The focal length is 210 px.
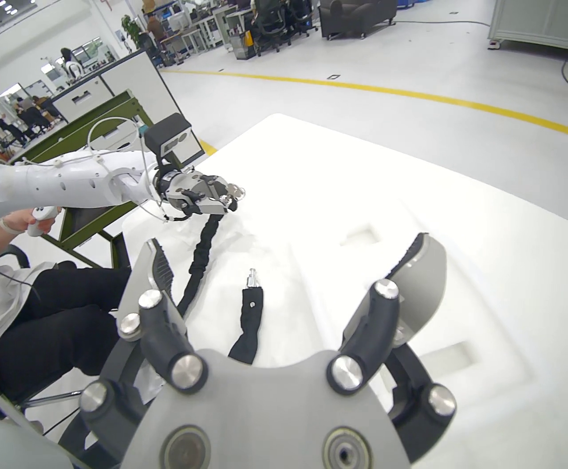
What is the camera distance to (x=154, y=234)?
51.9cm

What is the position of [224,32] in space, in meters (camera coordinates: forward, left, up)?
(4.371, 1.110, 4.200)

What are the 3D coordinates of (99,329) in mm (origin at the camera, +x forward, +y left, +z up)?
(489, 426, -249)

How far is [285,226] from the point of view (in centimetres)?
41.2

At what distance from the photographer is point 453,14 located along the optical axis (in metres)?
2.547

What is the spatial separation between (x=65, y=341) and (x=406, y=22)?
15.224 ft

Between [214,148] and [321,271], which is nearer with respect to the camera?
[321,271]

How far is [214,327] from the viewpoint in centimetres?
33.8

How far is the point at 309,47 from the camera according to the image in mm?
3319

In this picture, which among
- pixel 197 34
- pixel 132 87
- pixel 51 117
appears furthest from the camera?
pixel 197 34

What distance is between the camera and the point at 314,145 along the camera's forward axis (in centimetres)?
53.9

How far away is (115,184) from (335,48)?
12.328ft

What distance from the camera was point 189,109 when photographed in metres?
3.109

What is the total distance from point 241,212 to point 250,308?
219mm

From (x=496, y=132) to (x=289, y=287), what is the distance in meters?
1.711

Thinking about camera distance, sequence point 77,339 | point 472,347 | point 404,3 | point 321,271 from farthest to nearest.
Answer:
point 404,3
point 77,339
point 321,271
point 472,347

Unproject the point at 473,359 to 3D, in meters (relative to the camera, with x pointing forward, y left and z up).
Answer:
(0.194, -0.200, -0.136)

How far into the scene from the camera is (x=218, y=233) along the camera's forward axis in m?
0.457

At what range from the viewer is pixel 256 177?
1.747ft

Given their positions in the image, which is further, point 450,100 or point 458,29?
point 458,29

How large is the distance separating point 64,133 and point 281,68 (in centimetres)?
309.2

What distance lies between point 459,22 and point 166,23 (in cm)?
567.3

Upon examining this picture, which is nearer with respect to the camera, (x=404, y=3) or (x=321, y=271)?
(x=321, y=271)
